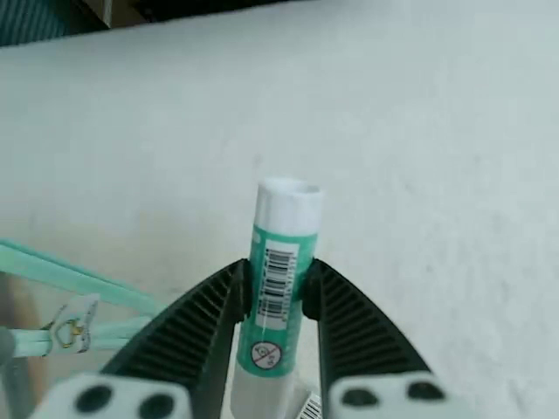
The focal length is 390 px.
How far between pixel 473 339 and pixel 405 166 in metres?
0.146

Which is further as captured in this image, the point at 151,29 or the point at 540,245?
the point at 151,29

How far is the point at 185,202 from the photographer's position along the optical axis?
0.353 meters

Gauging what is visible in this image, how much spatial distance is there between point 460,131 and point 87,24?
1.166 meters

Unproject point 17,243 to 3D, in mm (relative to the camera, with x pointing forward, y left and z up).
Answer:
(357, 244, -31)

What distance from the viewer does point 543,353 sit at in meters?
0.278

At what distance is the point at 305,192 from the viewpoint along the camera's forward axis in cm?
12.4

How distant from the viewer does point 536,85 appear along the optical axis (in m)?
0.349

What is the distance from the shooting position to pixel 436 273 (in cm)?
30.8

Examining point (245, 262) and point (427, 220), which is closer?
point (245, 262)

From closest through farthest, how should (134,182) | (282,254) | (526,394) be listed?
(282,254) → (526,394) → (134,182)

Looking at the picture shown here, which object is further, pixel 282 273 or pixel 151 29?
pixel 151 29

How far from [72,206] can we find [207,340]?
333 millimetres

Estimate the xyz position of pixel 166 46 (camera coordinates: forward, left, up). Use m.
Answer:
(0.422, 0.130, 0.174)

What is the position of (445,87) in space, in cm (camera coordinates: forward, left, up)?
(36.2, -14.4, 11.2)

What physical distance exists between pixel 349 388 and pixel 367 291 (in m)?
0.238

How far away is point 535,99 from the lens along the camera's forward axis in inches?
13.58

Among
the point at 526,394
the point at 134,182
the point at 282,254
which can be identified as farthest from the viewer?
the point at 134,182

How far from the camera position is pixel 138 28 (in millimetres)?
439

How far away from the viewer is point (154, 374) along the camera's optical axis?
0.270 ft

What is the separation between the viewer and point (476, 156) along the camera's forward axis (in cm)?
33.6

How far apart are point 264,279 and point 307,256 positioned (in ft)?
0.053

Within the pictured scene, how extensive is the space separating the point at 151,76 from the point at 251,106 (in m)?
0.119
